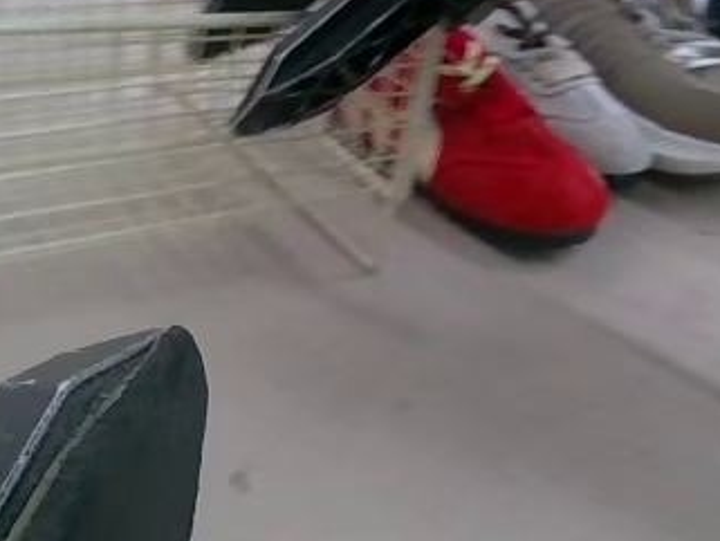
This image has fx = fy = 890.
What's the range from the camera to pixel 467,342?
33.0 cm

How far away from the viewer does pixel 292,37 sit?
27.6 cm

Estimate depth: pixel 530,528.
25.2 cm

Depth-wise, pixel 682,182 or pixel 54,227: which comes first?
pixel 54,227

